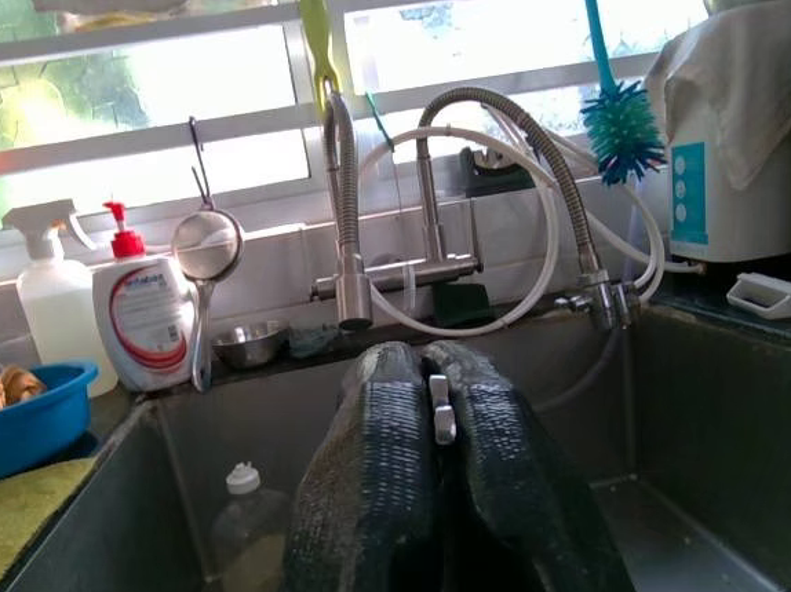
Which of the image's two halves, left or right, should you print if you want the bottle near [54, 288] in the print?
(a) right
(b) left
b

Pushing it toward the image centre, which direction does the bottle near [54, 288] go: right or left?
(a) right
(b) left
a

